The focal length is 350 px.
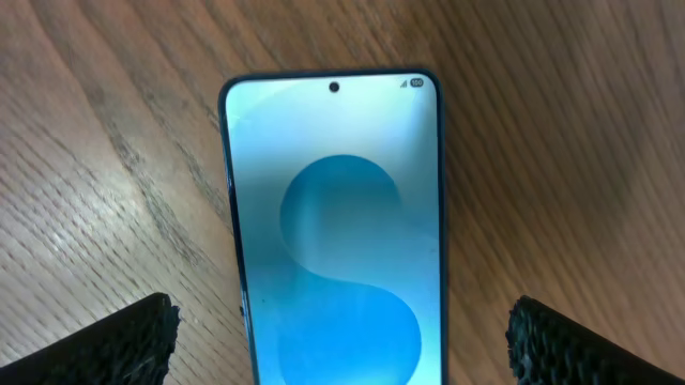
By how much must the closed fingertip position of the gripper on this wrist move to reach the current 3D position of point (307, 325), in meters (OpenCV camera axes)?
(-0.013, 0.016, 0.034)

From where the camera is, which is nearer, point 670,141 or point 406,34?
point 406,34

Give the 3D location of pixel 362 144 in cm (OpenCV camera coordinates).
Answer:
(0.6, -1.7, 12.0)

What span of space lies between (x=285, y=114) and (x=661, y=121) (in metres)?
0.160

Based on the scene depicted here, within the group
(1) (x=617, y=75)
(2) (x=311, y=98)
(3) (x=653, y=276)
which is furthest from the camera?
(3) (x=653, y=276)

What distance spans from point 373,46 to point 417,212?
6.2cm

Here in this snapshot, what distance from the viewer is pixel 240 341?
133 mm

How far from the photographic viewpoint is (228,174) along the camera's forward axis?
0.117 metres

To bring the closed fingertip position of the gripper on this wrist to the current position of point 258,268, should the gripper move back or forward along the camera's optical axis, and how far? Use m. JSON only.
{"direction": "forward", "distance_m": 0.027}

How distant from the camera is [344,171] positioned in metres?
0.121

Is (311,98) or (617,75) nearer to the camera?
(311,98)

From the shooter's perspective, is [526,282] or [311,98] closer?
[311,98]

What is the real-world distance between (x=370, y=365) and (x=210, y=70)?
0.124m

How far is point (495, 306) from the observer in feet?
0.494

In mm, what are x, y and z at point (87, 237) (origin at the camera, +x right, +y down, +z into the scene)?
(-88, 15, 117)

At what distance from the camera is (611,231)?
154 mm

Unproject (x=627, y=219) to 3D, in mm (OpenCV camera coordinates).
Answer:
(127, 12, 154)

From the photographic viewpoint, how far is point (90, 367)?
2.61 inches

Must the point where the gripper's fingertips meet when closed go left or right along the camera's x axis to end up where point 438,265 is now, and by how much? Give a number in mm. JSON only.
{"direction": "right", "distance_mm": 36}

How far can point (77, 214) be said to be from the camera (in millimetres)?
116

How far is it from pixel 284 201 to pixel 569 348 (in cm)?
8.8

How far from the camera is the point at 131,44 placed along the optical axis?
0.110 meters

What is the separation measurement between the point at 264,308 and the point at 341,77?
0.086 m

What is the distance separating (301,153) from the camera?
0.118 m

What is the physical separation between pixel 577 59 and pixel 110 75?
171mm

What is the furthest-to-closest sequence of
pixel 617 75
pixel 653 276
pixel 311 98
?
pixel 653 276 → pixel 617 75 → pixel 311 98

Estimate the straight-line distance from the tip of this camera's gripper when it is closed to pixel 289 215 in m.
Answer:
0.041
